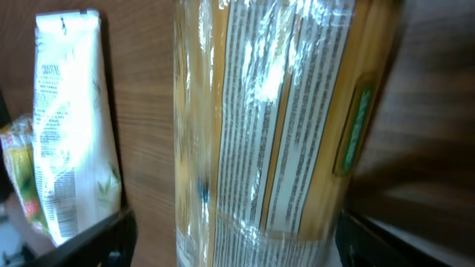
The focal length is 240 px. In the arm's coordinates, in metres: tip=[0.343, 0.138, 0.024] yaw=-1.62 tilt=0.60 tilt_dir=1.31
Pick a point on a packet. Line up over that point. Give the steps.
Packet: at (75, 156)
Spot straight below the gripper: (272, 185)
Offset right in the picture: about -0.154 m
Offset up in the picture: about -0.013 m (measured in the arm's xy plane; from this camera angle, the point appears above the landing spot)
Picture right, in the arm's axes = (cos(yaw), sin(yaw)) = (cos(-1.62), sin(-1.62)) = (-0.049, -0.999)
Picture up, in the arm's axes = (-sin(yaw), cos(yaw)) = (0.999, -0.049)
Move = offset right * picture right + offset up * picture up = -0.154 * (-0.049, -0.999) + (-0.013) * (0.999, -0.049) = (-0.005, 0.154) m
Target = tip + move = (0.343, 0.138) + (-0.005, 0.154) = (0.338, 0.292) m
Distance to move = sqrt((-0.005)^2 + 0.154^2) = 0.154 m
Lined up before the move (within 0.02 m)? 0.154 >= 0.02, so no
